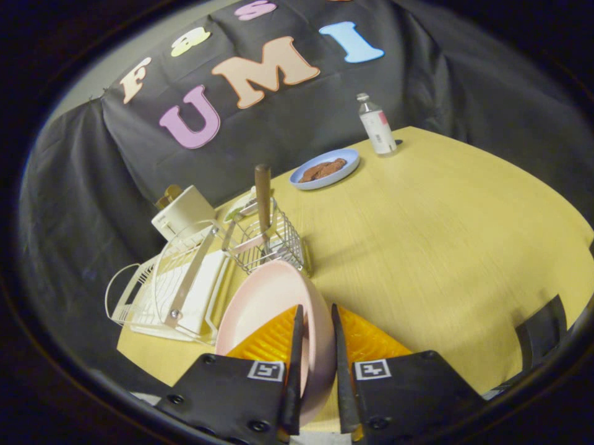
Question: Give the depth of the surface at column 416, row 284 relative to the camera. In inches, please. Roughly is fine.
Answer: I'd say 6 in.

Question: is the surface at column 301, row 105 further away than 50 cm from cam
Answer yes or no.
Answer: Yes.

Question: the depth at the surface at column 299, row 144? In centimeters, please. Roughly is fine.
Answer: I'd estimate 76 cm.

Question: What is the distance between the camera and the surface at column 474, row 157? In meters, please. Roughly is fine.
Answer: It's roughly 0.28 m from the lens.

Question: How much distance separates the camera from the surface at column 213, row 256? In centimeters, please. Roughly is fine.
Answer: I'd say 41 cm.

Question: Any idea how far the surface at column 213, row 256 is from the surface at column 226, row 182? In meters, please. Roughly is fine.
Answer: Around 0.59 m, point to point.

